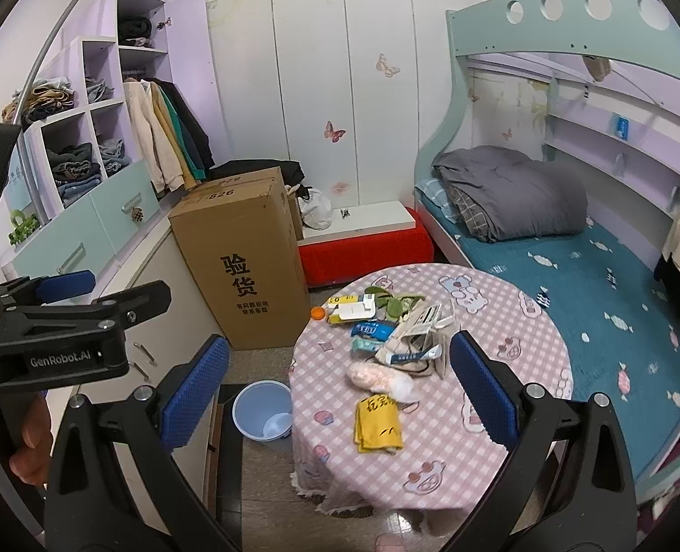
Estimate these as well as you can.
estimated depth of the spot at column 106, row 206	25.3 inches.
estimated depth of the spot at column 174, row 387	2.9 inches.
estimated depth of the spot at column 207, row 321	46.2 inches.
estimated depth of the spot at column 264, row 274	43.1 inches.
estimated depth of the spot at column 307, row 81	47.5 inches.
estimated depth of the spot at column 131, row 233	30.6 inches.
